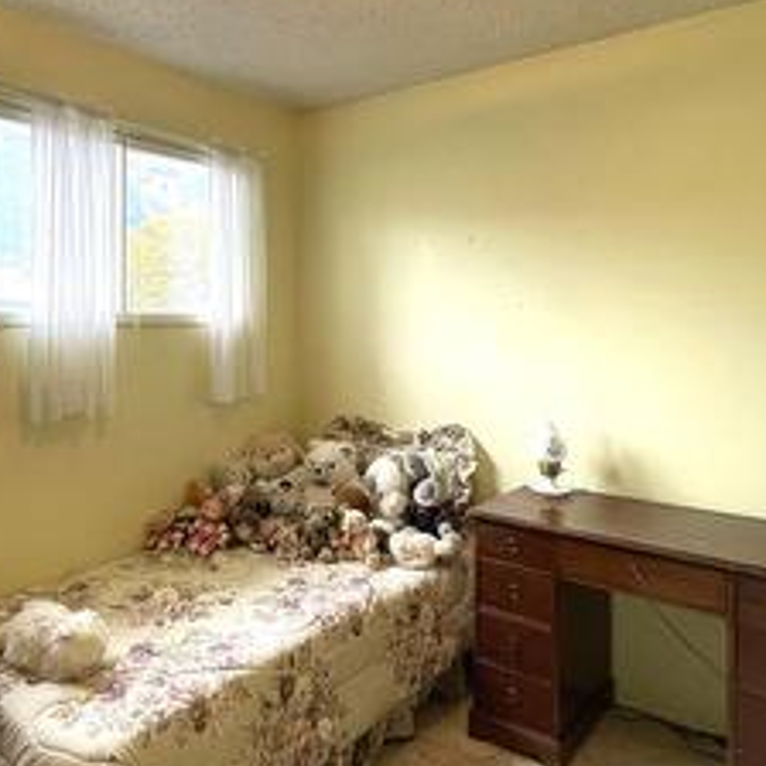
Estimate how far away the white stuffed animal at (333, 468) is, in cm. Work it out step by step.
Endpoints: (340, 440), (341, 506)
Real size ≈ 27.2 cm
Apparent size = √((341 - 340)² + (506 - 440)²) = 66 px
Focal length ≈ 700 px
Depth = focal length · real size / apparent size = 700 · 27.2 / 66 = 288.5 cm
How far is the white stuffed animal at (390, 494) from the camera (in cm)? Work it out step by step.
Endpoints: (372, 460), (388, 550)
Real size ≈ 34.7 cm
Apparent size = √((388 - 372)² + (550 - 460)²) = 91 px
Depth = focal length · real size / apparent size = 700 · 34.7 / 91 = 266.9 cm
